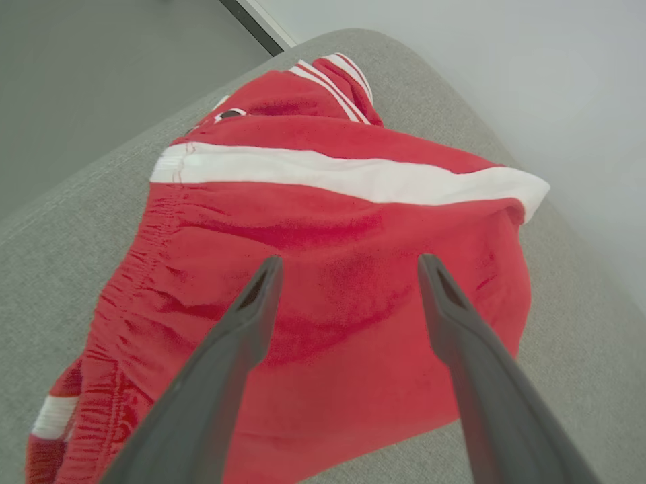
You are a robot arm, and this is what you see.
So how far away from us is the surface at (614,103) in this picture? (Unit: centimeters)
Approximately 37.0cm
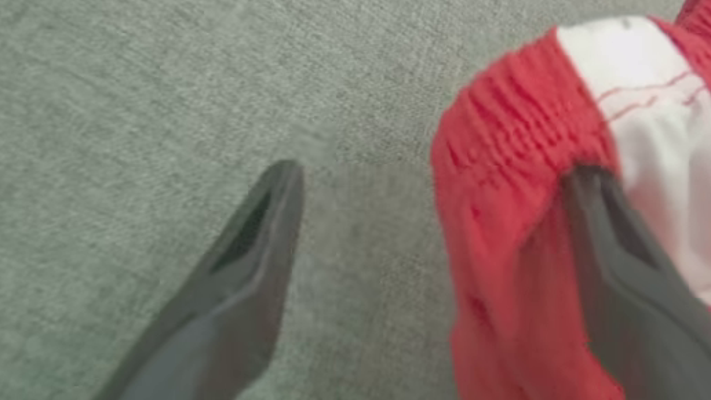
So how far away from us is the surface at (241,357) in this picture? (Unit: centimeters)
Approximately 8.6cm
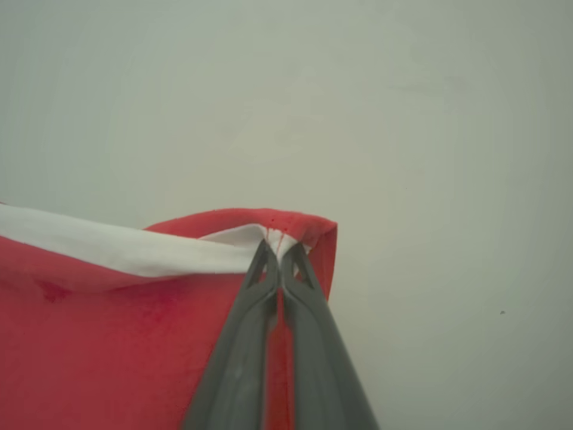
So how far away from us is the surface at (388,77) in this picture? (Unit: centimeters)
Approximately 32.5cm
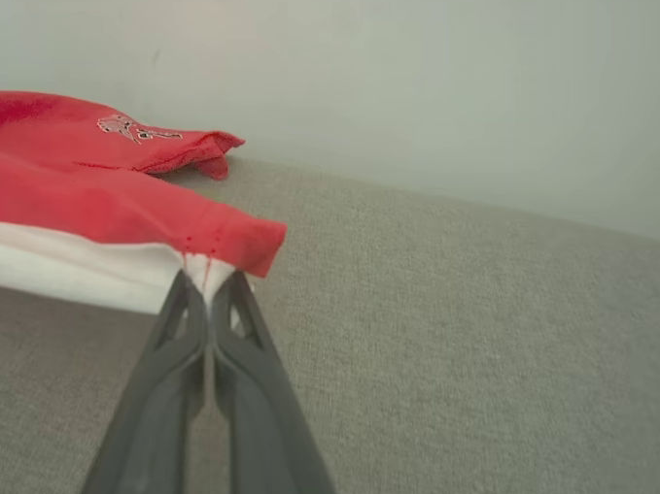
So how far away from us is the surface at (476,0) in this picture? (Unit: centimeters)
Approximately 41.2cm
